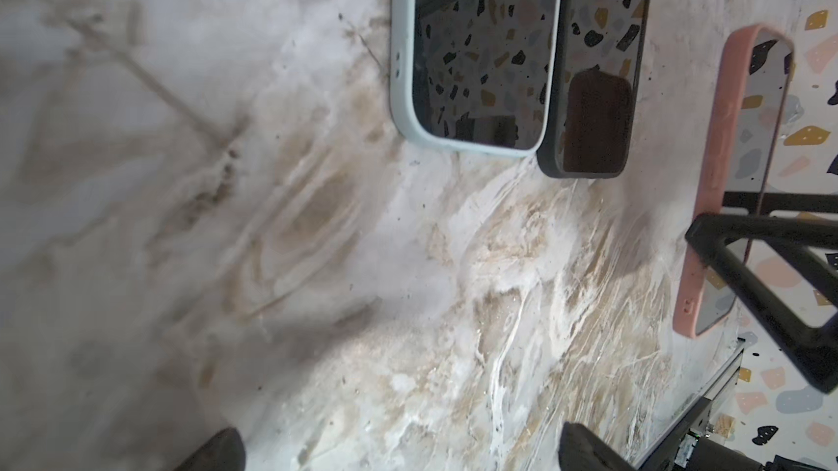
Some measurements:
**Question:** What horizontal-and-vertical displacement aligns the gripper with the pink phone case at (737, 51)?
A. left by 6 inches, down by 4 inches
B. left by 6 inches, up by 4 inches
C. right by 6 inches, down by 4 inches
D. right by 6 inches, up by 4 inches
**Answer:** D

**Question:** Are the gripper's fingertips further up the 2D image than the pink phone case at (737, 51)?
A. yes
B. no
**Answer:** B

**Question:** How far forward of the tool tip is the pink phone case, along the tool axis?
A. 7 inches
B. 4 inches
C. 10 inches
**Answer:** B

